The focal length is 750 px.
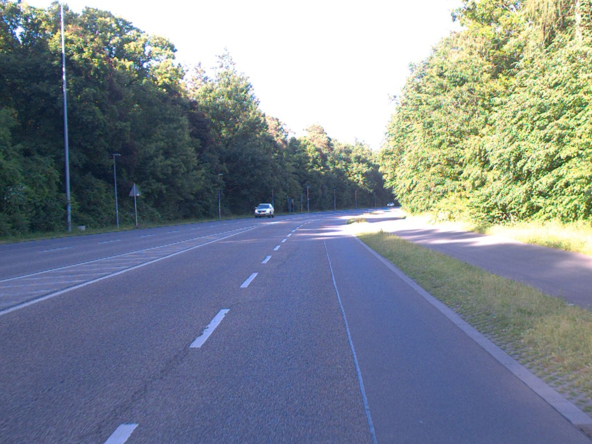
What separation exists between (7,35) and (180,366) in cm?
4769

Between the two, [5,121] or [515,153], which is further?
[5,121]

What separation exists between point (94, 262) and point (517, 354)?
1554cm

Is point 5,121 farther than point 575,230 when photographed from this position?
Yes

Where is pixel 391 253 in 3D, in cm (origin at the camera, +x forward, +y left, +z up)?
(2359, -302, -95)

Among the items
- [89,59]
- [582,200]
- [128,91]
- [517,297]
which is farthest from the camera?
[128,91]

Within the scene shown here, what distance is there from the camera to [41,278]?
1653 centimetres

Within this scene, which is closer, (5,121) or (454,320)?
(454,320)

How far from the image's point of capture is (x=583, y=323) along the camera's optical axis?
9.36m

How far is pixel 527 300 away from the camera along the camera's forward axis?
38.2 ft

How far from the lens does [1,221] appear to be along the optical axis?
39717mm

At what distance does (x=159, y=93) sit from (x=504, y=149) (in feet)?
151

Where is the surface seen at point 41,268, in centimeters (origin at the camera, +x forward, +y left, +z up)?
(1956, 653, -113)

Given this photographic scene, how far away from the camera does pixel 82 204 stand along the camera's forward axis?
2122 inches

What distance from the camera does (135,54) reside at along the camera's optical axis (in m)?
69.3

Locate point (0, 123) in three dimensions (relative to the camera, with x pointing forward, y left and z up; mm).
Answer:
(42682, 16544, 5258)

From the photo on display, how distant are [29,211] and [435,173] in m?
26.6

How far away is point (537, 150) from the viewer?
27.9m

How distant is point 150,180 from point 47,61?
1848 centimetres

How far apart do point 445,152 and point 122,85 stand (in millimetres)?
31668

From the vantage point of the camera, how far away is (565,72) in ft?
84.1

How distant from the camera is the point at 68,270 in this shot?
61.0 feet

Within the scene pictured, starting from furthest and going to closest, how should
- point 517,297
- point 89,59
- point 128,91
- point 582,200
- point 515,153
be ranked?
point 128,91 > point 89,59 > point 515,153 > point 582,200 > point 517,297
